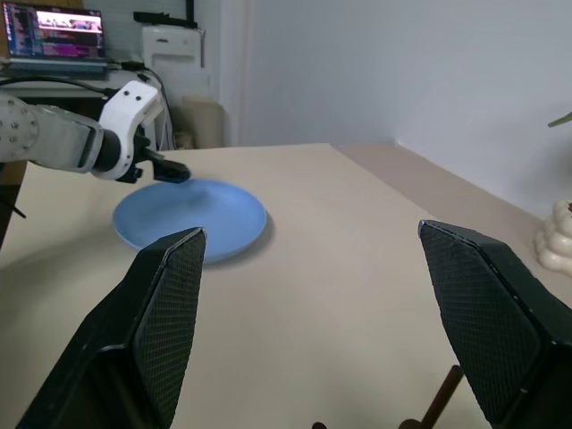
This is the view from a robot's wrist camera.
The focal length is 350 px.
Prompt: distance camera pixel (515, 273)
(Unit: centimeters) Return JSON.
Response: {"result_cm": 6.8}

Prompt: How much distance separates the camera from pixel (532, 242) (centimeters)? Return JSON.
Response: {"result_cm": 54.3}

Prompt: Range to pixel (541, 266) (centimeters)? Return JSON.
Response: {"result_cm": 49.1}

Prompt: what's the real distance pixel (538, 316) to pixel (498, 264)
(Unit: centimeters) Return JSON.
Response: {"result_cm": 1.3}

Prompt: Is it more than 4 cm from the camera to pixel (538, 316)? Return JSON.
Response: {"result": true}

